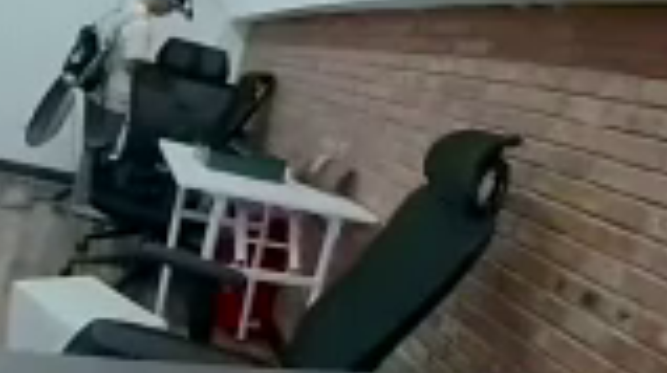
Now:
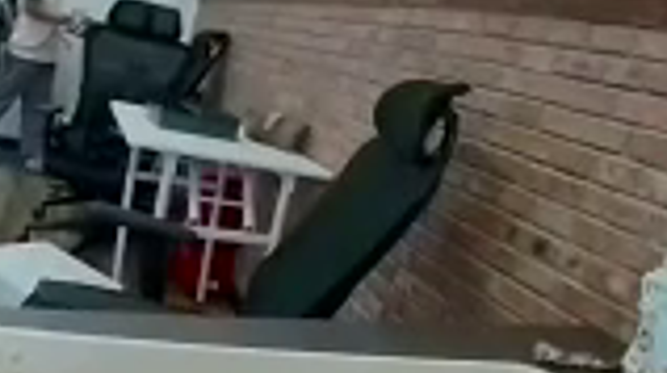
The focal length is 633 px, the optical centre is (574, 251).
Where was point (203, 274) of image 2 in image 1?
[244, 313]
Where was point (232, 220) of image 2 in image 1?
[277, 261]
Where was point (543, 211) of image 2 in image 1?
[593, 263]
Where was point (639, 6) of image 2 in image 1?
out of view
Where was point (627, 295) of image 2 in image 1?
out of view
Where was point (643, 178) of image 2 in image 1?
out of view
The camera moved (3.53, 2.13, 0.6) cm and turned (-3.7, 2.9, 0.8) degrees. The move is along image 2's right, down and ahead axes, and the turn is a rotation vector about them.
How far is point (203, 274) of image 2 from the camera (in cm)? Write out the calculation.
In image 1: (244, 313)
Lens distortion: too large to triangulate
Depth ≈ 238.2 cm
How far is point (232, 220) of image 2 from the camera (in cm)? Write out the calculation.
In image 1: (277, 261)
Lens distortion: too large to triangulate
Depth ≈ 185.0 cm
